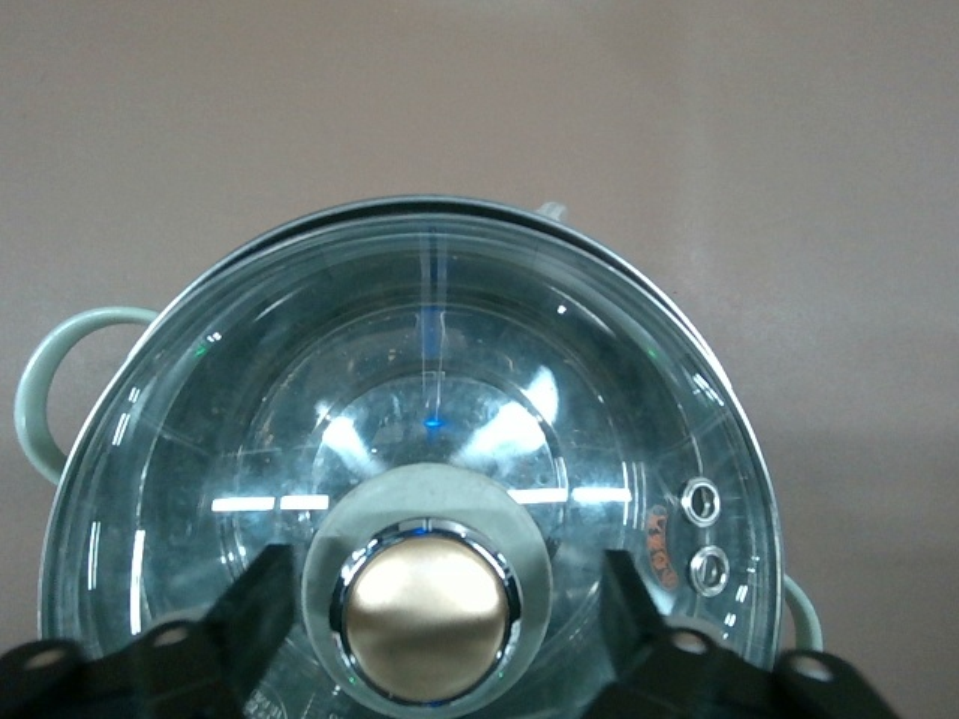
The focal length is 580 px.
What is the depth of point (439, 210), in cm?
19.4
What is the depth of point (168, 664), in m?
0.101
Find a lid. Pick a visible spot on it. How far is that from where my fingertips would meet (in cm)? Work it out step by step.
Where the fingertips would meet: pixel (447, 585), depth ≈ 16.4 cm
Lid: pixel (212, 438), depth ≈ 21.1 cm
Ahead = object depth − fingertip depth = 21.1 − 16.4 = 4.7 cm
Right of the fingertips ≈ -8.9 cm
Down from the fingertips ≈ -3.6 cm
Total distance = √(ahead² + right² + down²) = √(4.7² + (-8.9)² + (-3.6)²) = 10.7 cm
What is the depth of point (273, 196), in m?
0.331
